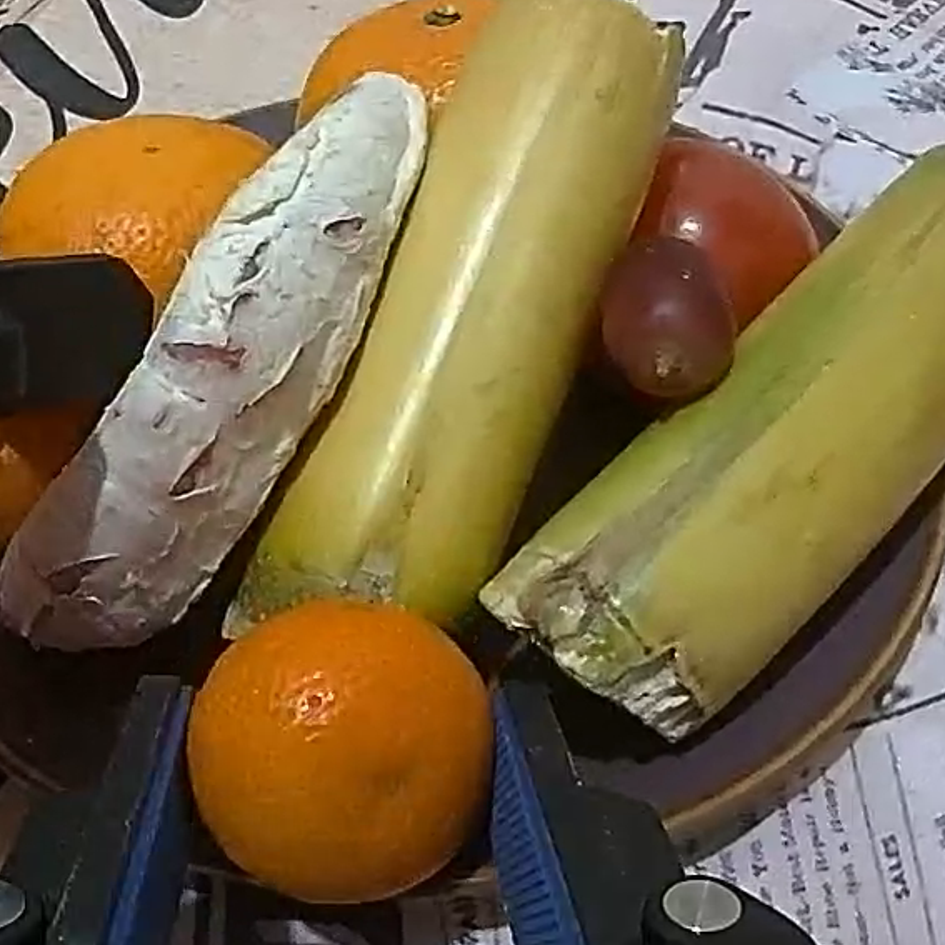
Seen from the reverse side of a transparent slide of this photo, which side of the small orange at (337,745) is the tomato at (725,204) on: left or right?
[A] left [B] right
A
Turn the picture a quarter turn clockwise: would the tomato at (725,204) be above or below the small orange at (337,745)?
[A] above [B] below
B
Which fits the blank to make this false, closer to or farther from: 'the tomato at (725,204) is ___ the camera than the small orange at (337,745)'?
[A] closer to [B] farther from
A
